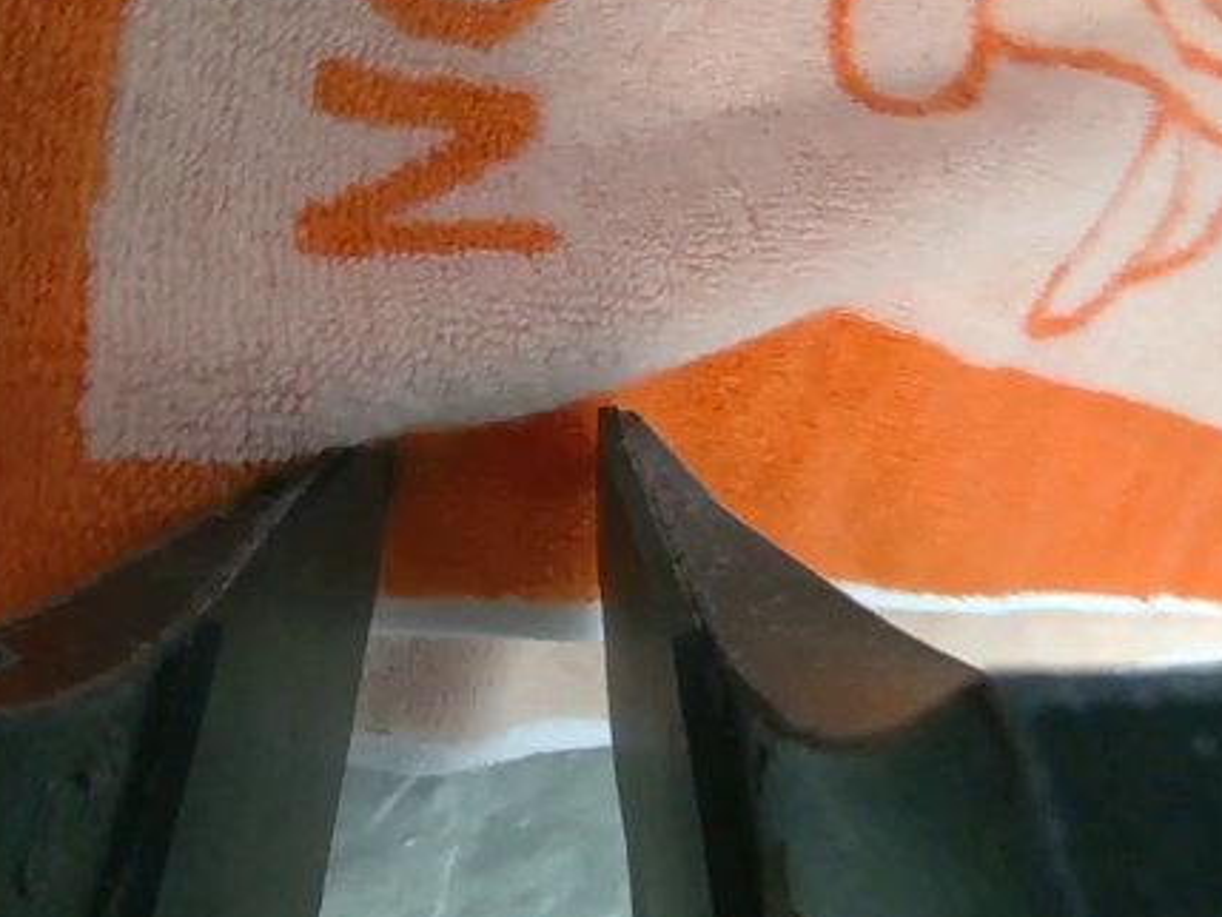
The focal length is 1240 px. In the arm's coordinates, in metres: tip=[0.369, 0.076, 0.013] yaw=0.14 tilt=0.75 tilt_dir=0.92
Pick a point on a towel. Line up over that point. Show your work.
Towel: at (132, 41)
Going straight down, the gripper lands at: (472, 424)
Error right in the image ~ -0.035 m
Error up in the image ~ 0.050 m
Image right, in the arm's axes = (cos(yaw), sin(yaw)) = (cos(0.14), sin(0.14)) = (0.990, 0.140)
Image up, in the arm's axes = (-sin(yaw), cos(yaw)) = (-0.140, 0.990)
Move = error right * image right + error up * image up = -0.035 * (0.990, 0.140) + 0.050 * (-0.140, 0.990) = (-0.042, 0.045) m
Goal = tip + move = (0.369, 0.076) + (-0.042, 0.045) = (0.327, 0.121) m
Distance to move = sqrt((-0.042)**2 + 0.045**2) = 0.062 m
Lined up before the move (within 0.02 m)? 0.062 >= 0.02, so no
